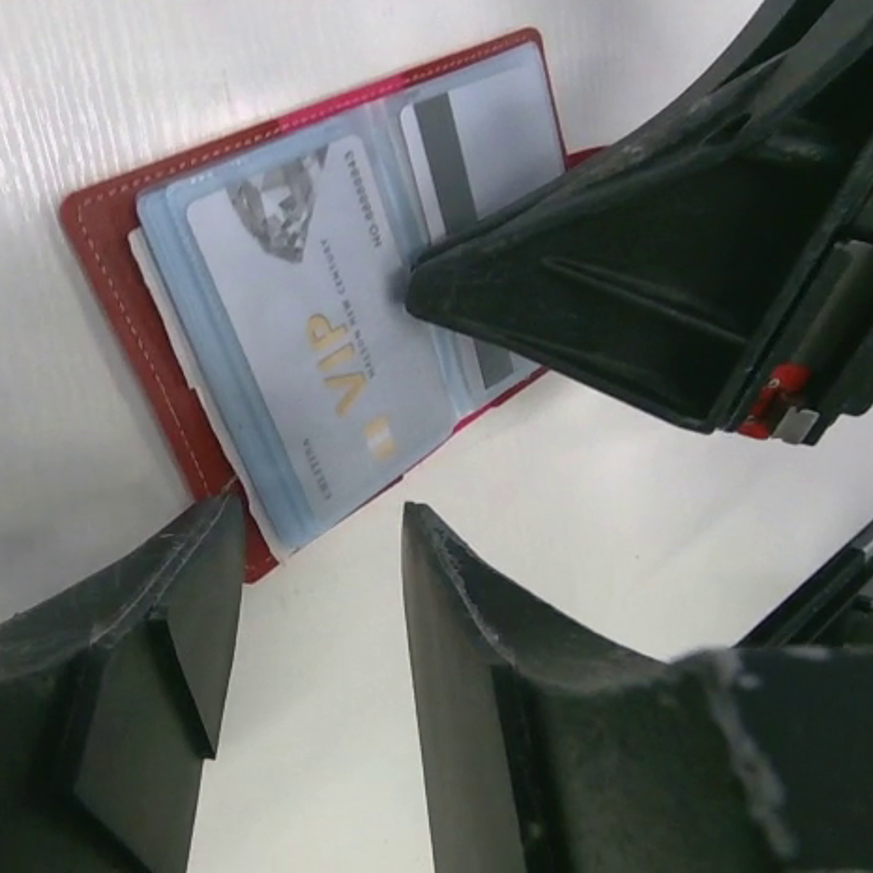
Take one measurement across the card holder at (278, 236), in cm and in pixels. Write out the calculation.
True size ≈ 10.1 cm
Edges: (292, 114), (448, 434)
Apparent size = sqrt((448 - 292)^2 + (434 - 114)^2) = 356 px
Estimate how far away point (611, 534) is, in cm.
29.4
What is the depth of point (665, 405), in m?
0.179
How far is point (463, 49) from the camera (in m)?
0.212
